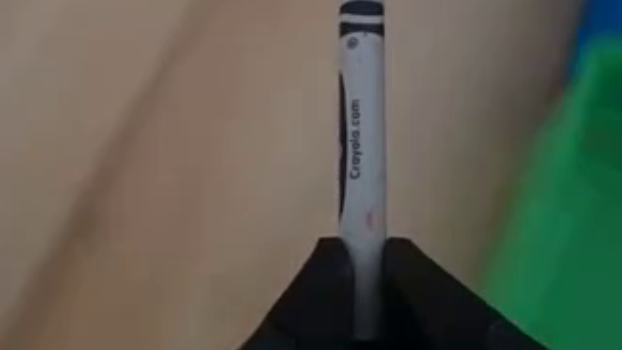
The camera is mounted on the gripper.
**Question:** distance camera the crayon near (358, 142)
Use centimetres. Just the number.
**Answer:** 10.0

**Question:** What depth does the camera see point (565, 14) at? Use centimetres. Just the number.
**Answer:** 22.9

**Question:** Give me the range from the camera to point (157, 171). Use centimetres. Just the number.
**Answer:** 20.4

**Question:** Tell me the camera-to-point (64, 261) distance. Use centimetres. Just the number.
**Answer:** 19.6

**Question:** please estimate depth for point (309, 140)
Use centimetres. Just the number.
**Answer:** 21.1

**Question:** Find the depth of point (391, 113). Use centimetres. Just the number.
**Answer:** 21.6

